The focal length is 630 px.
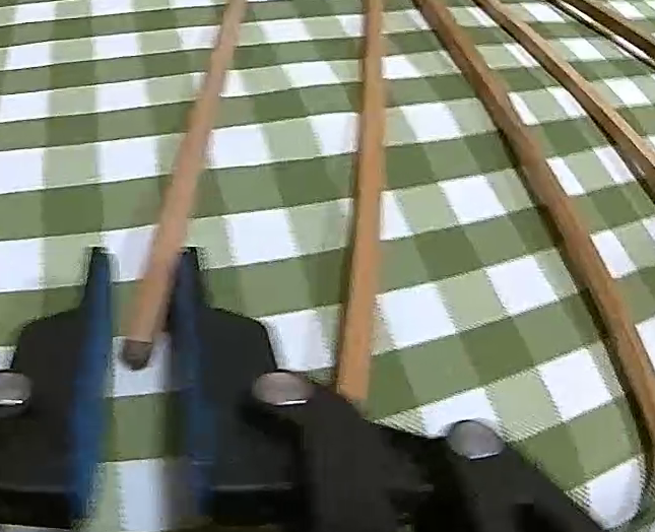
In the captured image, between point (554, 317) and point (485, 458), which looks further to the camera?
point (554, 317)

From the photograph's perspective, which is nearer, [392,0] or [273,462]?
[273,462]

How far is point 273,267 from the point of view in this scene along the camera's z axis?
5.50 inches

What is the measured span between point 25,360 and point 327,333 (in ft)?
0.209

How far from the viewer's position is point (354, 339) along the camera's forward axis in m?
0.127

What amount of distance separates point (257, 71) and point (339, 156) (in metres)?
0.043

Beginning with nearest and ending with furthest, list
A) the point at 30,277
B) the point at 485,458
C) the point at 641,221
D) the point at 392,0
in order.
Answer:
1. the point at 485,458
2. the point at 30,277
3. the point at 641,221
4. the point at 392,0

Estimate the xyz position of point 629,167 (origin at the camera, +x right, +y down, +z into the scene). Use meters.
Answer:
(0.096, -0.024, 0.179)

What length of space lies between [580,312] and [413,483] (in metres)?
0.082

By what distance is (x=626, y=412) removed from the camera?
126mm

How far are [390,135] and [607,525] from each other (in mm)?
116

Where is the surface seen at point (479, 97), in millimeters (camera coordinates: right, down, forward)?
(49, -49, 188)

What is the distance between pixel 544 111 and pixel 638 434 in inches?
4.24

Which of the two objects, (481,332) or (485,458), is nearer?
(485,458)

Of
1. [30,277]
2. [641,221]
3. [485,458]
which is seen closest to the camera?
[485,458]

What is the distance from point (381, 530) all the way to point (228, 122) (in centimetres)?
12.6

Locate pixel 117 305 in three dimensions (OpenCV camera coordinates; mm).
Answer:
(-43, 9, 127)

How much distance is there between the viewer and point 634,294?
0.486ft

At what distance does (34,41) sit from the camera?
0.179 m

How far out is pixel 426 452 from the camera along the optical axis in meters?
0.083

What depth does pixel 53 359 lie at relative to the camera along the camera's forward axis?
8.7 centimetres

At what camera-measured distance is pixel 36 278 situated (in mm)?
126

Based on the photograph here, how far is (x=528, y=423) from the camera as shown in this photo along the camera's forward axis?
12.3cm
